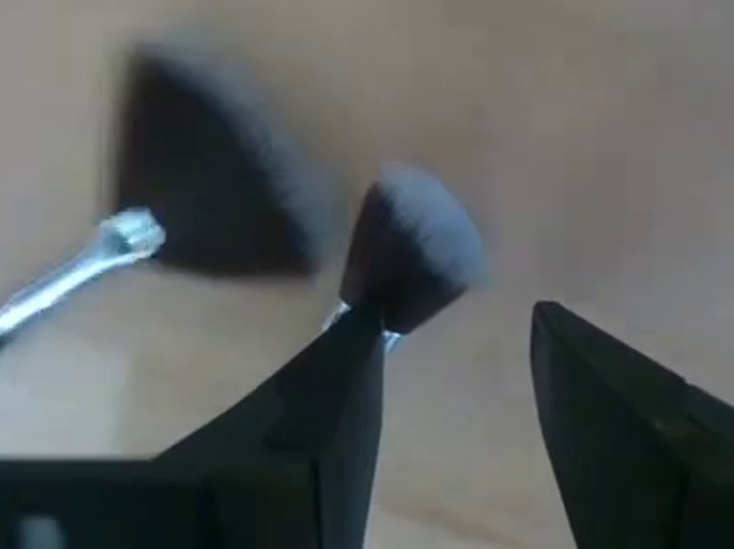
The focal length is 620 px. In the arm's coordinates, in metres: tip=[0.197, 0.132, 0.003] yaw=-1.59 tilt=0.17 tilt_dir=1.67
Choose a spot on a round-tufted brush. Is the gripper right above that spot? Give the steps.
Round-tufted brush: at (415, 249)
Spot straight below the gripper: (469, 305)
Offset right in the picture ≈ -0.010 m
Offset up in the picture ≈ 0.011 m
Picture right, in the arm's axes = (cos(yaw), sin(yaw)) = (cos(-1.59), sin(-1.59)) = (-0.019, -1.000)
Picture up, in the arm's axes = (-sin(yaw), cos(yaw)) = (1.000, -0.019)
Move = offset right * picture right + offset up * picture up = -0.010 * (-0.019, -1.000) + 0.011 * (1.000, -0.019) = (0.011, 0.010) m
New position = tip + move = (0.197, 0.132) + (0.011, 0.010) = (0.208, 0.142) m
Length of the move = sqrt(0.011^2 + 0.010^2) = 0.015 m
Lined up (within 0.02 m)? 0.015 < 0.02, so yes
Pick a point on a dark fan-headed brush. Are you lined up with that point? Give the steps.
Dark fan-headed brush: at (210, 189)
Spot straight below the gripper: (469, 305)
Offset right in the picture ≈ -0.046 m
Offset up in the picture ≈ 0.021 m
Picture right, in the arm's axes = (cos(yaw), sin(yaw)) = (cos(-1.59), sin(-1.59)) = (-0.019, -1.000)
Picture up, in the arm's axes = (-sin(yaw), cos(yaw)) = (1.000, -0.019)
Move = offset right * picture right + offset up * picture up = -0.046 * (-0.019, -1.000) + 0.021 * (1.000, -0.019) = (0.022, 0.046) m
New position = tip + move = (0.197, 0.132) + (0.022, 0.046) = (0.219, 0.178) m
Length of the move = sqrt(0.022^2 + 0.046^2) = 0.051 m
Lined up (within 0.02 m)? 0.051 >= 0.02, so no
